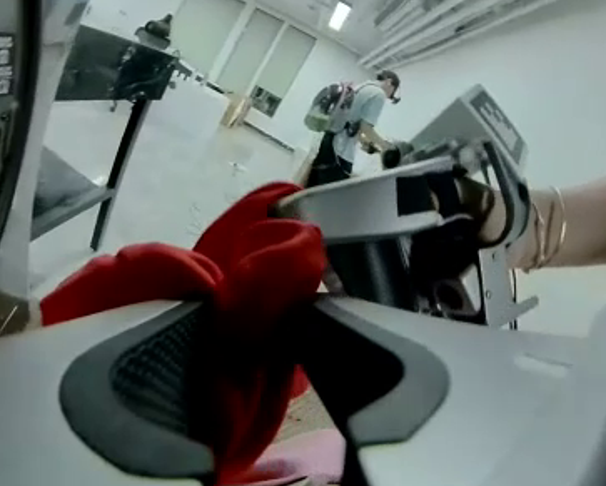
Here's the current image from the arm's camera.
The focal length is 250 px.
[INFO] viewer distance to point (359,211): 4.3 inches
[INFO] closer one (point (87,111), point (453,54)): point (87,111)
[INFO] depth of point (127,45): 13.2 inches
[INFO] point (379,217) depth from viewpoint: 4.4 inches
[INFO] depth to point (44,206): 19.0 inches
